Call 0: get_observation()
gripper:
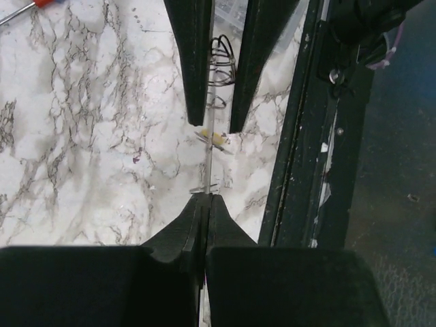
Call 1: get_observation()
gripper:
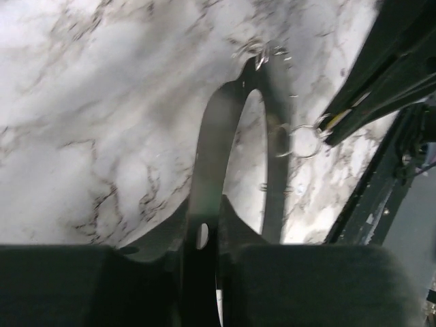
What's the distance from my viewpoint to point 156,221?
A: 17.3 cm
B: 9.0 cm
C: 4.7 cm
A
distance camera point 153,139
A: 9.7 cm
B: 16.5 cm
B
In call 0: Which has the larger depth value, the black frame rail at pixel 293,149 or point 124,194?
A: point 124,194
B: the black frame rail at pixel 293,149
B
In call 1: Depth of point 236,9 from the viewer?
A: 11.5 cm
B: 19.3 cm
B
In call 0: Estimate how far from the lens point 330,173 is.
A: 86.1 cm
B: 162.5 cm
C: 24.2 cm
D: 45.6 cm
D
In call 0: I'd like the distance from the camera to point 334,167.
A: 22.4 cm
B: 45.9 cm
B
